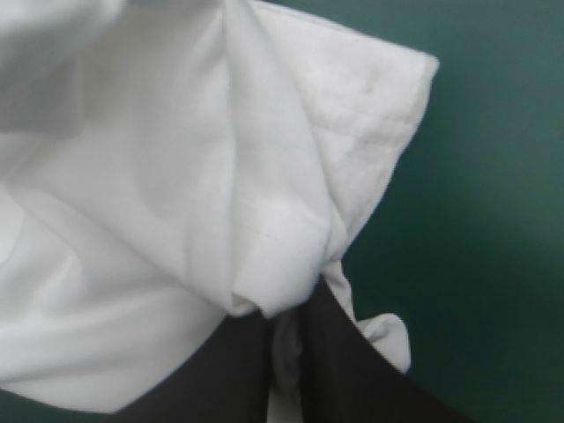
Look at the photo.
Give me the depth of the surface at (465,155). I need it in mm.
Somewhere near 97 mm.
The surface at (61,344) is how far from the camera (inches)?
The surface at (61,344) sits about 4.8 in away.
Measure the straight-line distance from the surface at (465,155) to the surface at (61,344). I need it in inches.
It's about 4.6 in.
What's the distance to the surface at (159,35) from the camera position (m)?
Somewhere near 0.102 m.
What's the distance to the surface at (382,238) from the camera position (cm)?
Close to 10.8 cm.
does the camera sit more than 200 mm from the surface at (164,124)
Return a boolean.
false
